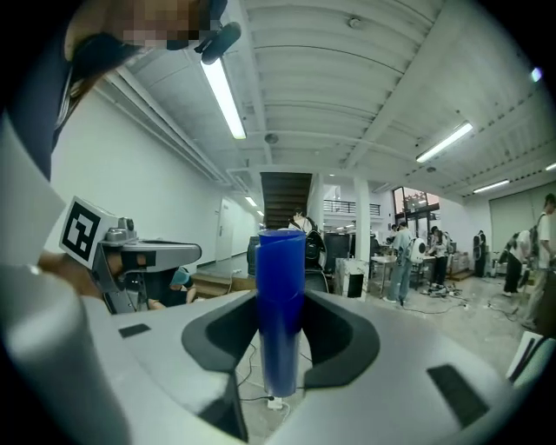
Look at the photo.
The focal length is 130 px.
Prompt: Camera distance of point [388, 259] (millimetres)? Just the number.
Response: 2247

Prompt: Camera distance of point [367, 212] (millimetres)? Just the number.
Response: 2541

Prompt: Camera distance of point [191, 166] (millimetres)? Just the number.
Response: 2519

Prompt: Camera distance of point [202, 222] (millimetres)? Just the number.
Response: 3169

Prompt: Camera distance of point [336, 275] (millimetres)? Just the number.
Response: 2339

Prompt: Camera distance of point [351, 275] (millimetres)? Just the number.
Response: 2019

